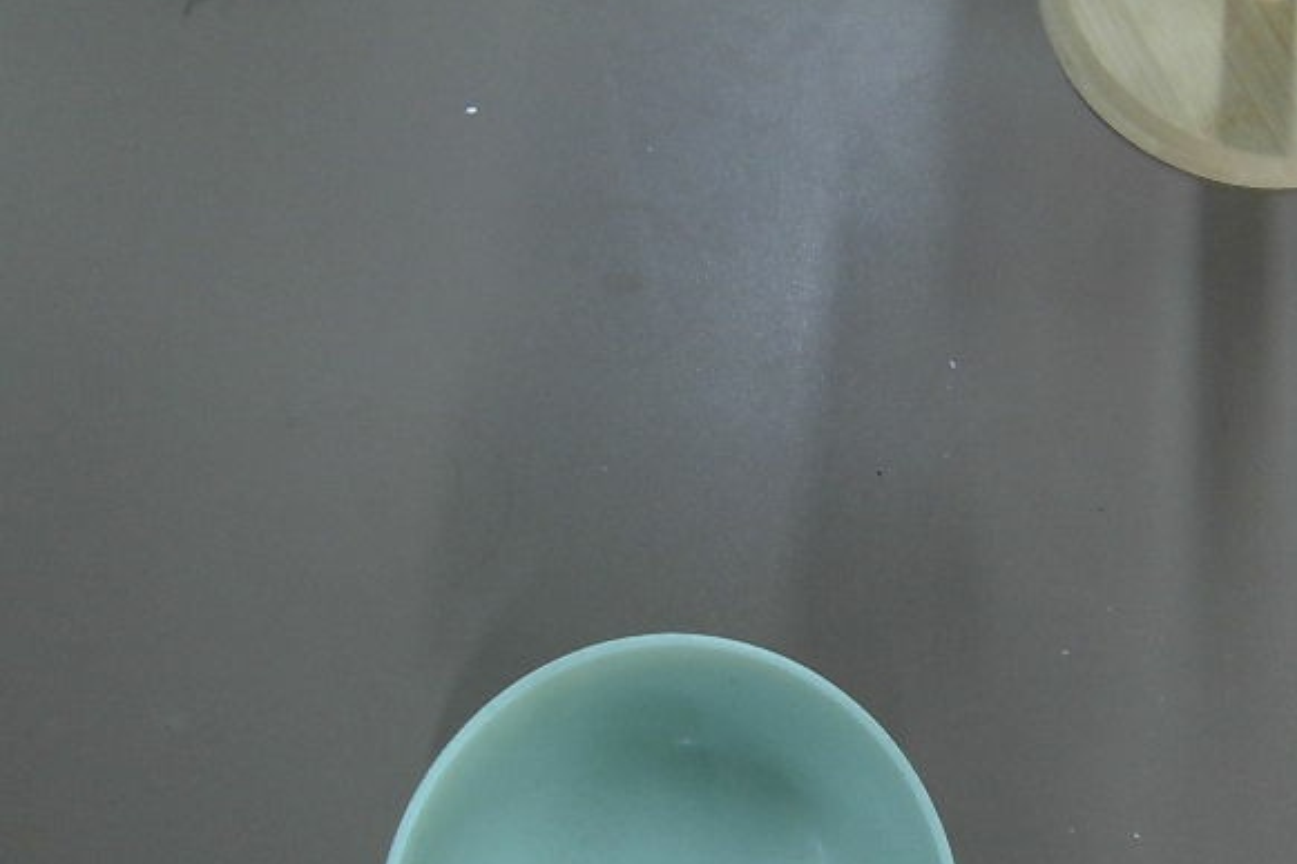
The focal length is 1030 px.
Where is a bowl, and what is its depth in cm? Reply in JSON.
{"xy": [673, 838], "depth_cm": 29.0}
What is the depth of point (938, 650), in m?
0.311
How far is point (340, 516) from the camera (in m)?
0.313
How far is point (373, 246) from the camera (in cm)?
33.5
